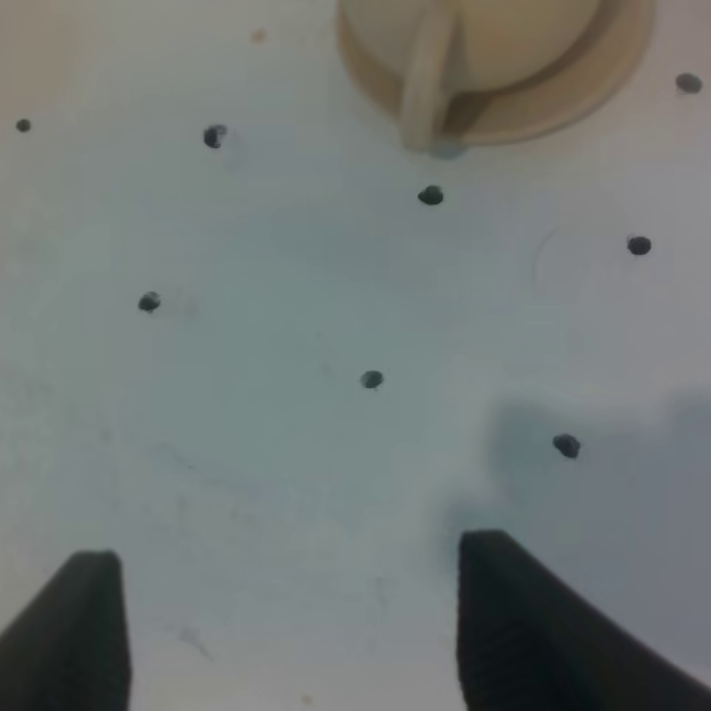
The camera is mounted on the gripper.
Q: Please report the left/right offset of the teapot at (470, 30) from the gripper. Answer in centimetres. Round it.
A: 7 cm right
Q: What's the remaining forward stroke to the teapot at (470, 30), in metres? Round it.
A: 0.19 m
